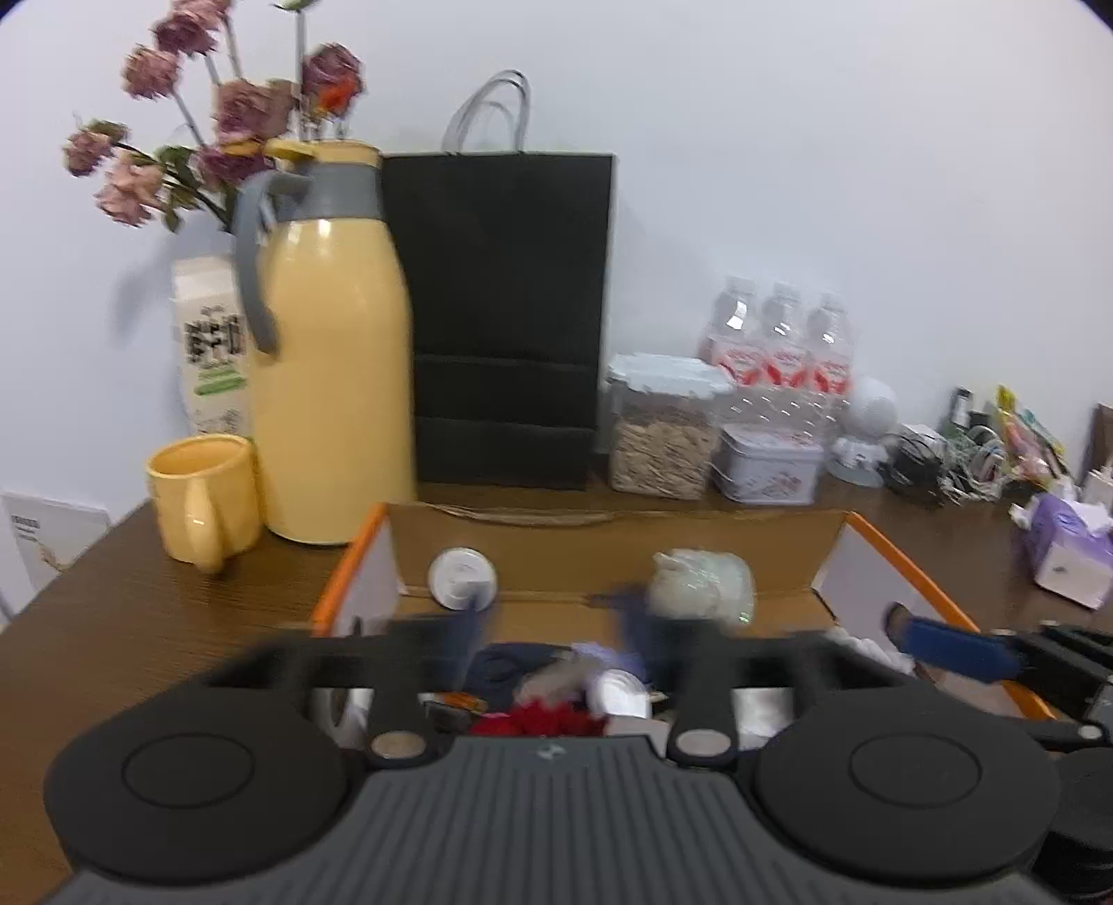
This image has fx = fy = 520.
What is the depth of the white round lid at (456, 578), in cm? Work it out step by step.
True size ≈ 4.3 cm
Opposite edges: (428, 578), (496, 578)
Size in the image = 496 − 428 = 68 px
Depth = focal length × true size / size in the image = 520 × 4.3 / 68 = 32.9 cm
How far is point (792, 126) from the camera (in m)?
0.48
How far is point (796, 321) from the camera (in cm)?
55.9
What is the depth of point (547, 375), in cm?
48.0
